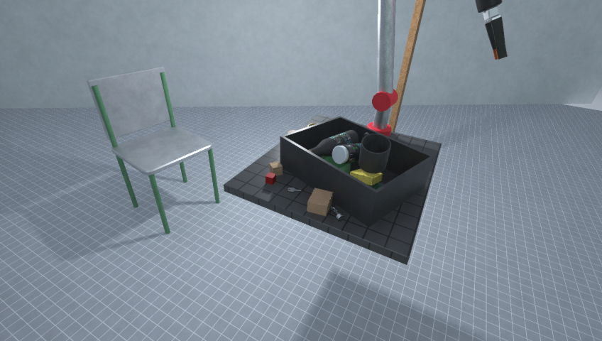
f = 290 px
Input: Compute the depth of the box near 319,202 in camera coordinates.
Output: about 2.7 feet
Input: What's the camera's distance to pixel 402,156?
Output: about 3.2 feet
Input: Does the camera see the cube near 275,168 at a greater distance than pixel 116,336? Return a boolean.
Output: false
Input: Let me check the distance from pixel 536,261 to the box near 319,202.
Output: about 5.4 feet
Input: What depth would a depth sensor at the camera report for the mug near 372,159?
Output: about 2.8 feet
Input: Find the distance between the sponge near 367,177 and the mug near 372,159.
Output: about 0.2 feet
